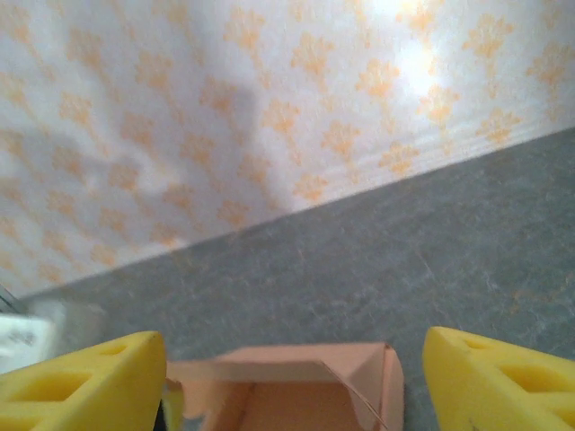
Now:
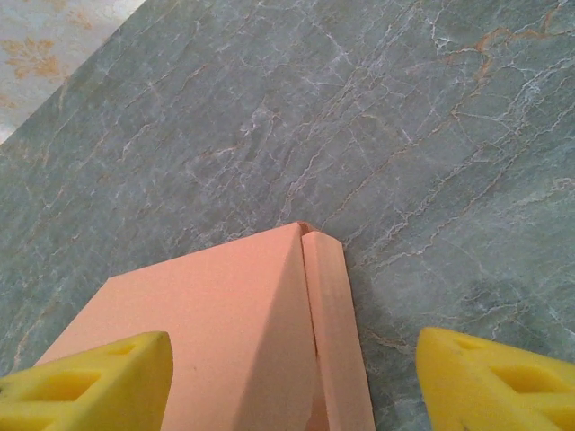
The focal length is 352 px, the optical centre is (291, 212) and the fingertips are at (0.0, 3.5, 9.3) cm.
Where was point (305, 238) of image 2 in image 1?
[387, 351]
